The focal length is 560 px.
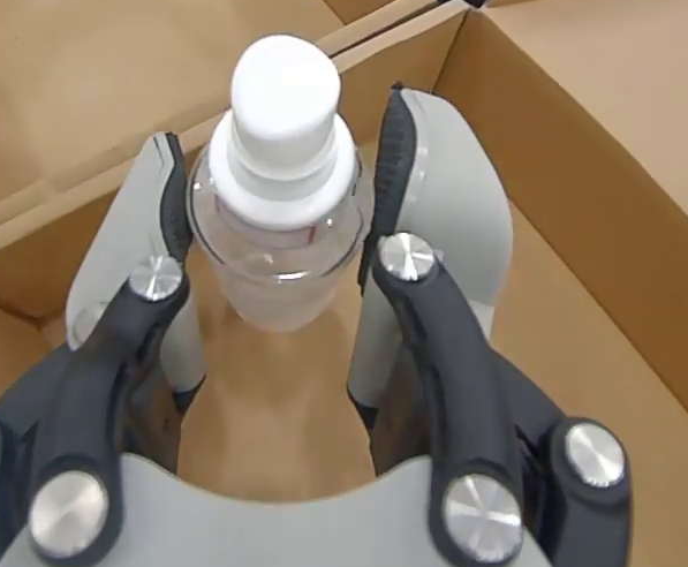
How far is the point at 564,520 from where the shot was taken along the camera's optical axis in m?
0.073

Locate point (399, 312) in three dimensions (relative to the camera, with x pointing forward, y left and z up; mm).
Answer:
(88, -8, -4)

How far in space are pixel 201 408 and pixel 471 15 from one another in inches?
7.43

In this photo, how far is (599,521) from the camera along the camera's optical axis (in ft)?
0.239

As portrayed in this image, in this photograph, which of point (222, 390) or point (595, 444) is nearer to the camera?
point (595, 444)

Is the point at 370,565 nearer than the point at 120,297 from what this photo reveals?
Yes

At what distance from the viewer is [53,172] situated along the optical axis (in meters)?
0.240

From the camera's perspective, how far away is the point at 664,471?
9.43 inches

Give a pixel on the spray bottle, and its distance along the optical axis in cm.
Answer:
(284, 92), 8.6 cm

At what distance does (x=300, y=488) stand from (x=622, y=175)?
6.45 inches

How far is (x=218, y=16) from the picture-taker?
26.9 cm

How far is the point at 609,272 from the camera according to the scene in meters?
0.237

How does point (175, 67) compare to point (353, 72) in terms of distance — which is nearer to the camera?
point (353, 72)

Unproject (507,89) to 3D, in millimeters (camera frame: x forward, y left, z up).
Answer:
(221, -67, 79)

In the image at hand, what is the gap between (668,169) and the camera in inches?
7.79

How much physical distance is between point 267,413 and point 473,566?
0.565ft

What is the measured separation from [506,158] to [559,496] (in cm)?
19.4

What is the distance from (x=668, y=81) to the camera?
231 mm
